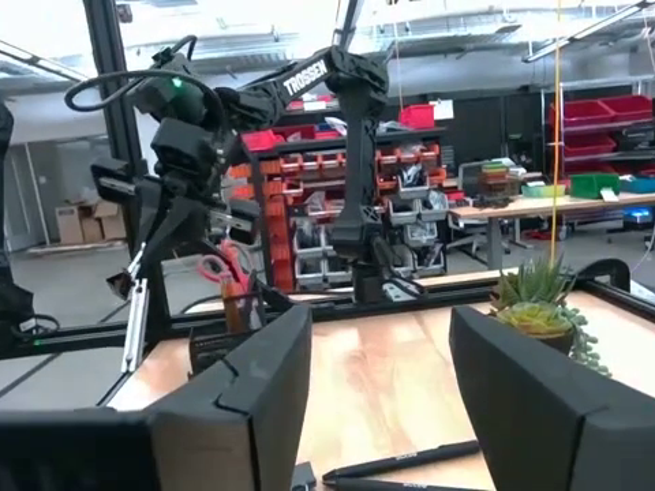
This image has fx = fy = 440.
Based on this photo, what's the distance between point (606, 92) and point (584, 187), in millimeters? 3223 millimeters
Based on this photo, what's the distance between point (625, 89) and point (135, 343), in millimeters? 5726 millimeters
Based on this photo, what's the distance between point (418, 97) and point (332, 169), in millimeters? 2989 millimeters
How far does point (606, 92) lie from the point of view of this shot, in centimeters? 475.7 centimeters
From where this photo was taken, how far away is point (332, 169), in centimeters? 235.3 centimeters
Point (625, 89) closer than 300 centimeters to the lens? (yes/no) no
